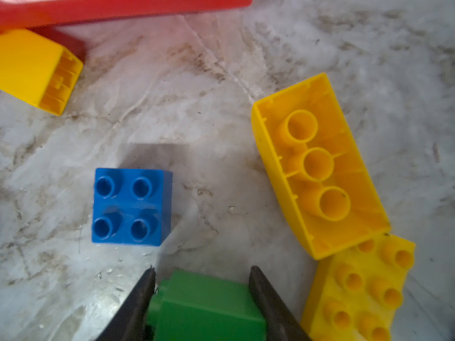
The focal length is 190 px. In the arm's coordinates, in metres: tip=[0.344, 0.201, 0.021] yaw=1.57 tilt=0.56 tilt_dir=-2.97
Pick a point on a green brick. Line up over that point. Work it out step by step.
Green brick: at (205, 307)
Going straight down, the gripper lands at: (199, 277)
Gap right in the picture ≈ 0.005 m
Gap up in the picture ≈ 0.000 m
Picture right, in the arm's axes = (cos(yaw), sin(yaw)) = (cos(1.57), sin(1.57)) = (0.001, 1.000)
Picture up, in the arm's axes = (-sin(yaw), cos(yaw)) = (-1.000, 0.001)
Move = gap right * picture right + gap up * picture up = 0.005 * (0.001, 1.000) + 0.000 * (-1.000, 0.001) = (0.000, 0.005) m
New position = tip + move = (0.344, 0.201) + (0.000, 0.005) = (0.344, 0.206) m
Length of the move = sqrt(0.000^2 + 0.005^2) = 0.005 m
Lined up before moving (within 0.02 m)? 0.005 < 0.02, so yes
